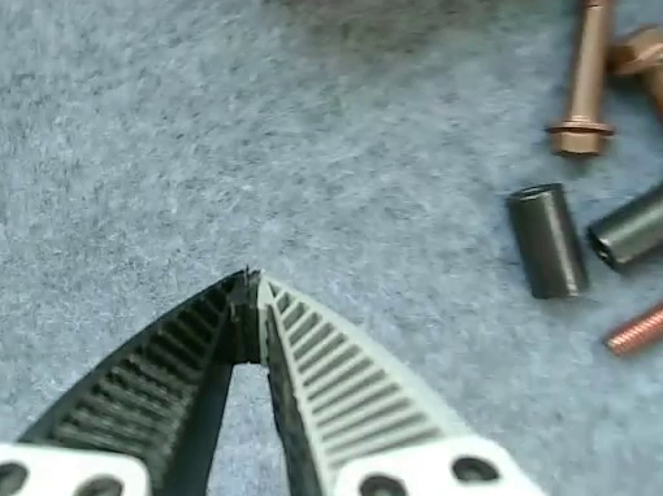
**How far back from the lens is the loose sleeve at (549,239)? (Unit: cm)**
17.9 cm

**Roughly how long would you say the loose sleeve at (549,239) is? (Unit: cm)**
3.4 cm

